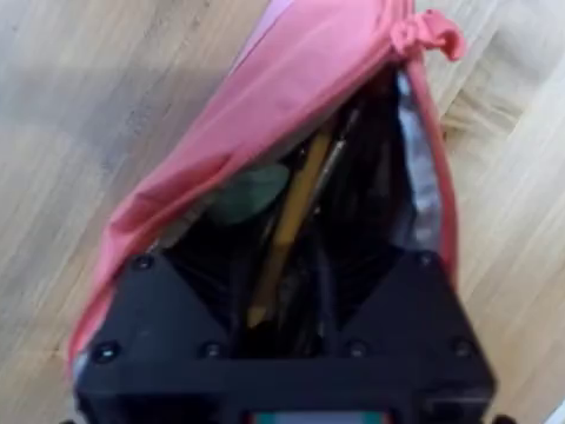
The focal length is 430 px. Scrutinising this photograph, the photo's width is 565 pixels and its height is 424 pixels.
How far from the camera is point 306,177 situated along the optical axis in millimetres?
190

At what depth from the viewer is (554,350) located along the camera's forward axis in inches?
12.65

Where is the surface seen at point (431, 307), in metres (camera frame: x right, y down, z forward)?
(0.044, 0.029, 0.129)

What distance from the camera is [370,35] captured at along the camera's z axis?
163 millimetres

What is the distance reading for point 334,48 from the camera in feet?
0.506

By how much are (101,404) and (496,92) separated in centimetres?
25.0

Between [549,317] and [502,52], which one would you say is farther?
[549,317]

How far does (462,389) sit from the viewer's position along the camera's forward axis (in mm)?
105

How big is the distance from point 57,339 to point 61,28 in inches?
6.11

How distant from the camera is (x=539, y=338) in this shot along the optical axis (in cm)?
31.4

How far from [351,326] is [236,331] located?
0.106 feet

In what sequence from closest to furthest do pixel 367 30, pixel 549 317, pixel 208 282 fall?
pixel 208 282
pixel 367 30
pixel 549 317

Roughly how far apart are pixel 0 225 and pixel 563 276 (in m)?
0.347

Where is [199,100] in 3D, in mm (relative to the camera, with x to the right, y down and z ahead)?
(-41, -55, 212)

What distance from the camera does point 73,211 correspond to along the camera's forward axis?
0.212 m

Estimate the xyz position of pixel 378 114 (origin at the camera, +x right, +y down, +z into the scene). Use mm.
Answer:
(40, -41, 181)

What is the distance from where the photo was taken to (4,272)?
0.212m

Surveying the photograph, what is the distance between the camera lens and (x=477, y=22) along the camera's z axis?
23.5cm

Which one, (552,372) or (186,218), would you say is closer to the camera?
(186,218)

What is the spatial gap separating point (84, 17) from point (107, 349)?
0.151 m

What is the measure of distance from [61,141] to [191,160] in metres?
0.076

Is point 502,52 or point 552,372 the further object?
point 552,372

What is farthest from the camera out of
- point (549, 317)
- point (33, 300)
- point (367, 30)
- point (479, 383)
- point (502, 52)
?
point (549, 317)
